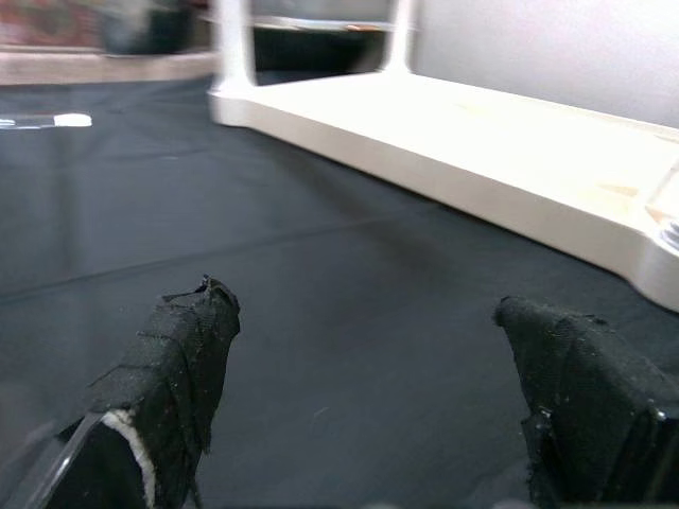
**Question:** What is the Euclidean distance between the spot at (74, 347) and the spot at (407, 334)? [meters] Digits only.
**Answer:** 0.155

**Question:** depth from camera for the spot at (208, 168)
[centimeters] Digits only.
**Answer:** 39.0

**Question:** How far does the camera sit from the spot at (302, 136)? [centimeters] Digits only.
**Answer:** 44.7

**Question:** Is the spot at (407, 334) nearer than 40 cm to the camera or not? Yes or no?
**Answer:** yes

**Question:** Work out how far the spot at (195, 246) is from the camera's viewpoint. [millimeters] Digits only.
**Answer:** 275

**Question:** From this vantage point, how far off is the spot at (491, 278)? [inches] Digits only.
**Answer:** 10.3

